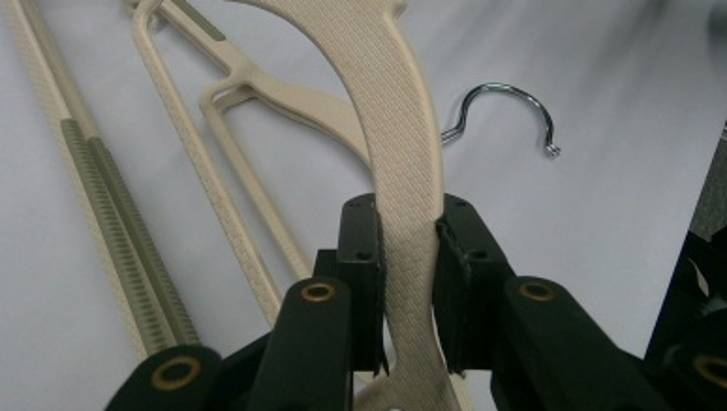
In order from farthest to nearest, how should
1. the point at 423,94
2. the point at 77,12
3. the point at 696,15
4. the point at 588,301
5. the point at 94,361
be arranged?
the point at 696,15, the point at 77,12, the point at 588,301, the point at 94,361, the point at 423,94

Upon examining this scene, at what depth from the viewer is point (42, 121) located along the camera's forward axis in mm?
189

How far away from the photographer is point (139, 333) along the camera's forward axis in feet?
0.49

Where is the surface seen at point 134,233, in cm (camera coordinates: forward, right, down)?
(16.8, -9.5, 1.2)

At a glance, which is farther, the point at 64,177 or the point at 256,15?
the point at 256,15

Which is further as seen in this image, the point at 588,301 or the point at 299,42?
the point at 299,42

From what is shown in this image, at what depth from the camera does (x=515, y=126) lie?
8.24 inches

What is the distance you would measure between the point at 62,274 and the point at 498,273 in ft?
0.56

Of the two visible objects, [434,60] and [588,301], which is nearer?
[588,301]

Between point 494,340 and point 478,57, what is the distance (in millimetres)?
192

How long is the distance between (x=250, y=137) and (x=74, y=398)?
12.4 centimetres

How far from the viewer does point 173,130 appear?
19.3 centimetres

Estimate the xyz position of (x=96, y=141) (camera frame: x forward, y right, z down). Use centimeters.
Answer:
(18.3, -12.0, -2.9)

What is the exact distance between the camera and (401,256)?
0.298 ft

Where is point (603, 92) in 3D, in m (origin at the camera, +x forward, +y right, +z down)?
(0.224, 0.133, -0.062)

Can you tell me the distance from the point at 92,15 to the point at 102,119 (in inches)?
2.75

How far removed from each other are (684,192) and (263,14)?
0.24 meters

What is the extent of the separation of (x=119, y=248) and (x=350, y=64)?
12.8 cm

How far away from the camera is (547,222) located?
0.19m

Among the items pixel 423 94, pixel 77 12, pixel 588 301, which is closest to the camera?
pixel 423 94

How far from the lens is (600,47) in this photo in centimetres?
23.7

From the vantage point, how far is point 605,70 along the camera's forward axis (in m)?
0.23

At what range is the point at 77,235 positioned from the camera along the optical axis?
16.9 cm
